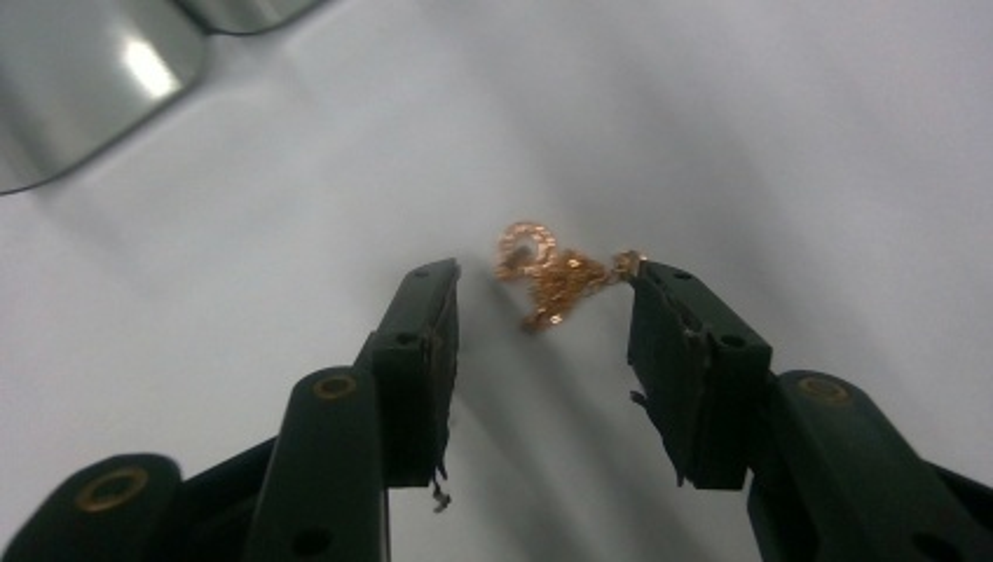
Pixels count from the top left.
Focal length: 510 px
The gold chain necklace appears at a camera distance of 11.4 centimeters.
